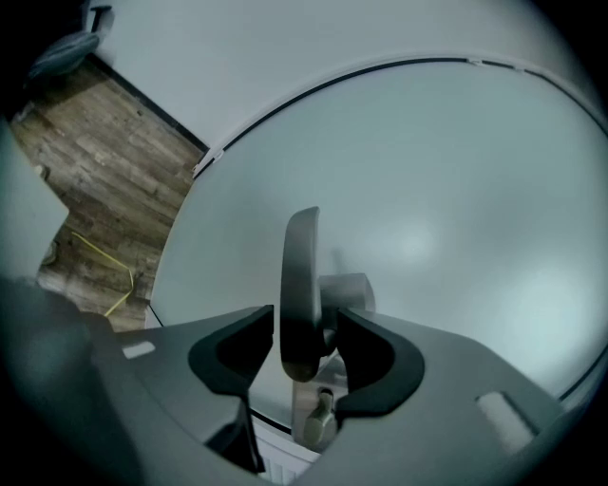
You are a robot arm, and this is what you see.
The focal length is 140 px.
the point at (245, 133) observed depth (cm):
56.4
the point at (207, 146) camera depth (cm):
83.2
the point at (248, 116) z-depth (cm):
63.9
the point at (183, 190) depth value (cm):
76.6
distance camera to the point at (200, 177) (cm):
73.0
